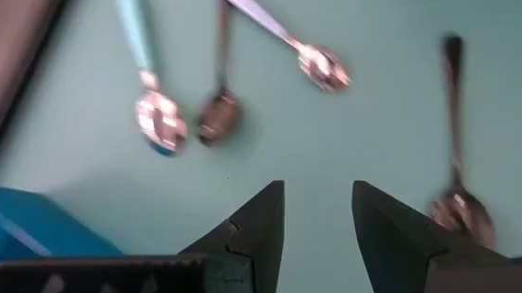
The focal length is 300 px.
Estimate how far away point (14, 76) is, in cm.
31.5
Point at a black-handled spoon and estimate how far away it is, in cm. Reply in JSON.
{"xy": [458, 212], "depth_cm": 20.5}
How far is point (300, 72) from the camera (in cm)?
25.2
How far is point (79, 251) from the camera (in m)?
0.222
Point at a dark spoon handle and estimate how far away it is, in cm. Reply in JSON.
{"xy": [452, 42], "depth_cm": 22.7}
